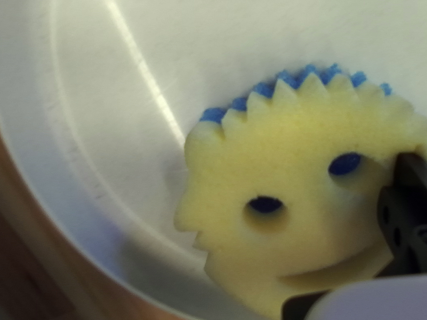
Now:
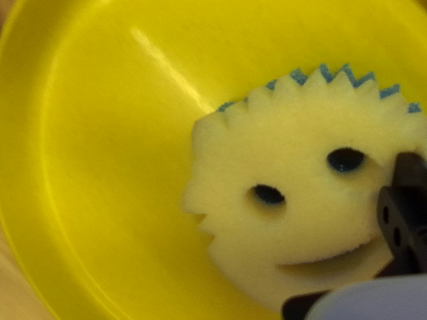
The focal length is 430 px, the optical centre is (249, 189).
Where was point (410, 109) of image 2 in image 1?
moved
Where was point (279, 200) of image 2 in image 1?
moved
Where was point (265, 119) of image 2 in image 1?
moved
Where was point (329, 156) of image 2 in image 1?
moved
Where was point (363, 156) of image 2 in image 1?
moved
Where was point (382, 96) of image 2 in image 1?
moved
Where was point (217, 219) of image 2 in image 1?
moved
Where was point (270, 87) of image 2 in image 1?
moved
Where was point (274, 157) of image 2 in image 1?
moved
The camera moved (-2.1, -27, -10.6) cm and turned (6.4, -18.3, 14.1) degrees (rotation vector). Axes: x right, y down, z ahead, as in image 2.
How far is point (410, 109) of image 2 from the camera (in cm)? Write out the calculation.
Match in image 1: it moved, so can't triangulate
Depth by eye ≈ 14.7 cm
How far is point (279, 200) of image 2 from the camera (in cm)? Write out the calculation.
Match in image 1: it moved, so can't triangulate
Depth by eye ≈ 17.6 cm
